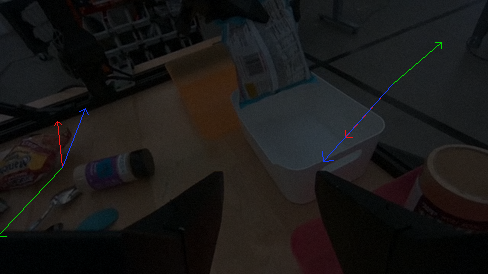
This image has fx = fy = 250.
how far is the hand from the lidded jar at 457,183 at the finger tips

about 17.0 cm

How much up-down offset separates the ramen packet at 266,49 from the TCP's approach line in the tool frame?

5.2 cm up

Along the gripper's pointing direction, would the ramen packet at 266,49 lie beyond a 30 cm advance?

no

